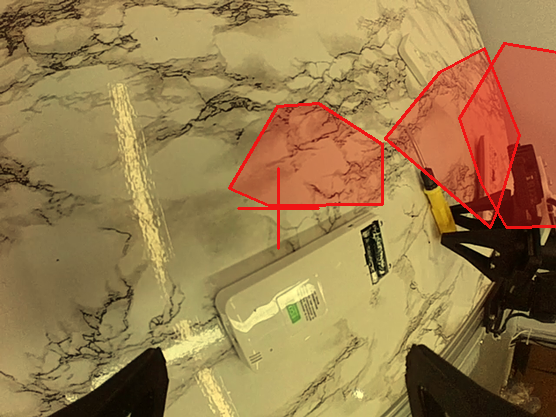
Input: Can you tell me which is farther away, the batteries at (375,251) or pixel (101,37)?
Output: the batteries at (375,251)
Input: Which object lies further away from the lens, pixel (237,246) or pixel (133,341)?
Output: pixel (237,246)
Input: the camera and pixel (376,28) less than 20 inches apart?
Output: yes
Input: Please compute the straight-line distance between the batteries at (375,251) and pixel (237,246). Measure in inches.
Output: 4.1 inches
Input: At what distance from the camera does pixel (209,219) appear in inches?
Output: 6.2 inches
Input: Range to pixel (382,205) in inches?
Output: 9.3 inches
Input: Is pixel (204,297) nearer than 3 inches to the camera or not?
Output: no
